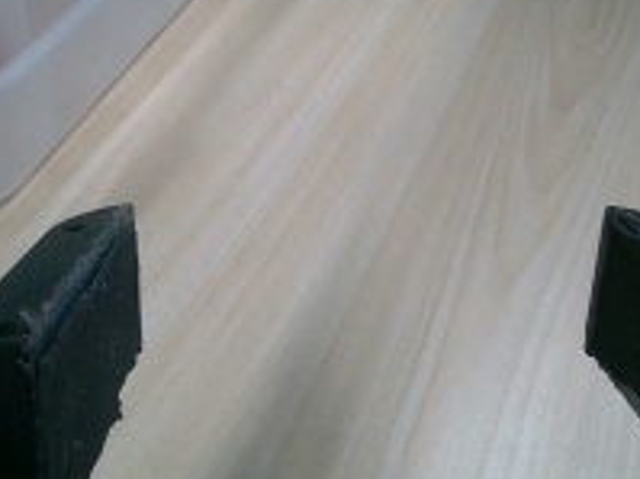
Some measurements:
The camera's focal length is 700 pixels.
sensor-to-point (393,117) distance: 22.5 cm.
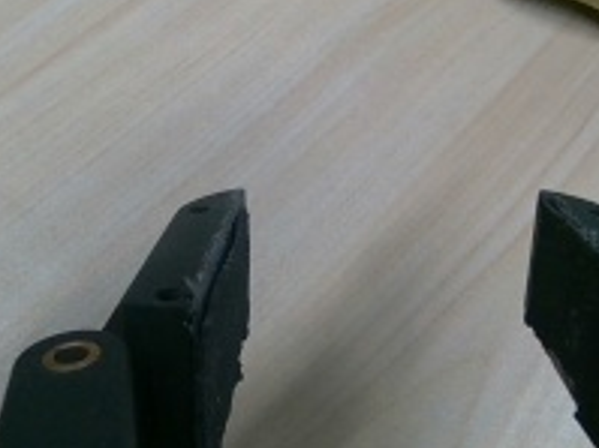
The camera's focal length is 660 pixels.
sensor-to-point (437,410) distance: 13.8 cm.
